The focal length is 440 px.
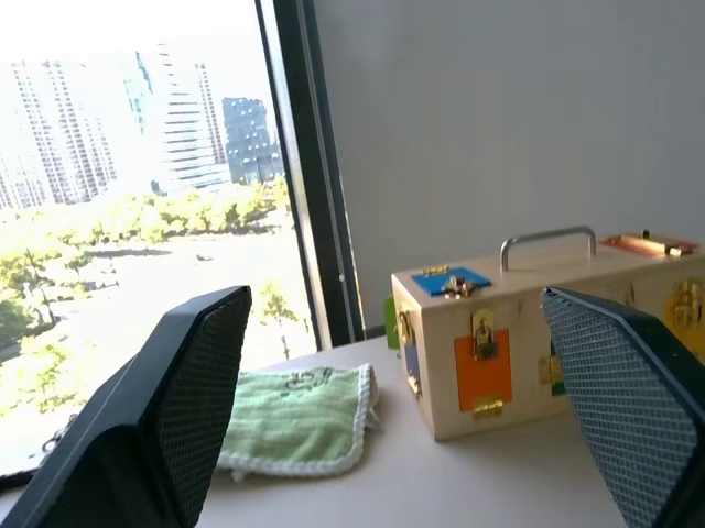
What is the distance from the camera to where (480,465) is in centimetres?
35.6

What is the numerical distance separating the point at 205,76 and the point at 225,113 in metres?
0.078

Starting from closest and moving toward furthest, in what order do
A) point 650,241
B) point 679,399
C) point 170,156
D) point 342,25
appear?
point 679,399, point 650,241, point 342,25, point 170,156

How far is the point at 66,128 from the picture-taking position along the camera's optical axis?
2.925 feet

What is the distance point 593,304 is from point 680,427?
0.028 m

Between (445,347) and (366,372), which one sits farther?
(366,372)

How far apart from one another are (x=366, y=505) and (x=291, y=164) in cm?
55.3

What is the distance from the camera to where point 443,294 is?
14.41 inches

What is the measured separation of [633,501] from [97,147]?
1069mm

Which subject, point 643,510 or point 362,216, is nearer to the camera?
point 643,510

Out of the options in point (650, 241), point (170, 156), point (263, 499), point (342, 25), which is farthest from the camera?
point (170, 156)

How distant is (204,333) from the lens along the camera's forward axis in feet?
0.245

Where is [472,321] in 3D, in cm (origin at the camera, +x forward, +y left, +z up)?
(35.1, -9.4, -4.4)

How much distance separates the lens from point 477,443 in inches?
14.81

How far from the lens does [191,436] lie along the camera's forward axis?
70mm

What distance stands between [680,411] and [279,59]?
691 mm

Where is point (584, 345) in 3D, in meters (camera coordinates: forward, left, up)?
(0.087, -0.046, -0.016)

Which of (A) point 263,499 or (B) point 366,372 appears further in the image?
(B) point 366,372

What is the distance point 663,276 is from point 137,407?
1.425 ft

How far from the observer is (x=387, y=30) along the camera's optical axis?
2.016ft

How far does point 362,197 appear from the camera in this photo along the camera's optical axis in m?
0.688

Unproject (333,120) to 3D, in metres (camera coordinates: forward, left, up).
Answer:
(0.648, 0.032, 0.220)

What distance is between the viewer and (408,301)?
0.386 metres
